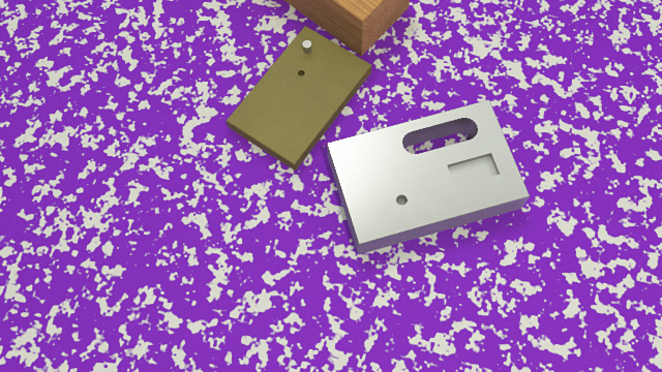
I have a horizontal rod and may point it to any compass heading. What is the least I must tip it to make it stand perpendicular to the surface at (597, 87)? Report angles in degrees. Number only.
90
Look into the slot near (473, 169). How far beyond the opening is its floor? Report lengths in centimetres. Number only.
0.5
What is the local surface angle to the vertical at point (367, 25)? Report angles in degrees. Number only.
0
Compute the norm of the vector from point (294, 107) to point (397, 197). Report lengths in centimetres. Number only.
10.6
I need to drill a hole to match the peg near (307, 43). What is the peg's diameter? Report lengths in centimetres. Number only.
0.7
